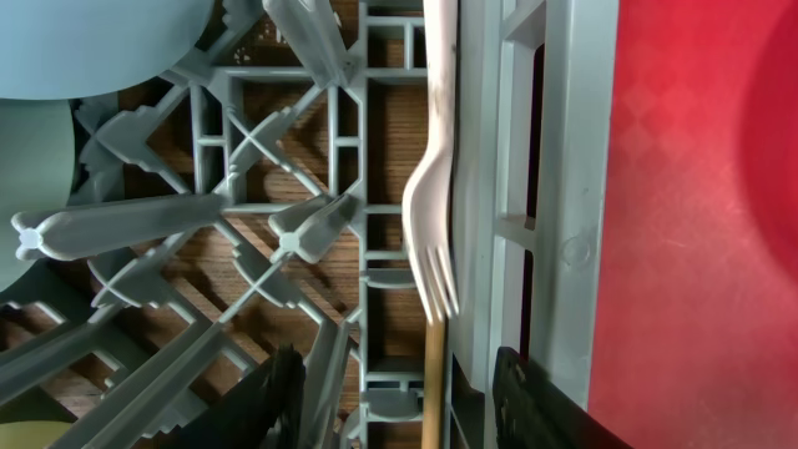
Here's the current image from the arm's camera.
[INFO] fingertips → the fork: 6 centimetres.
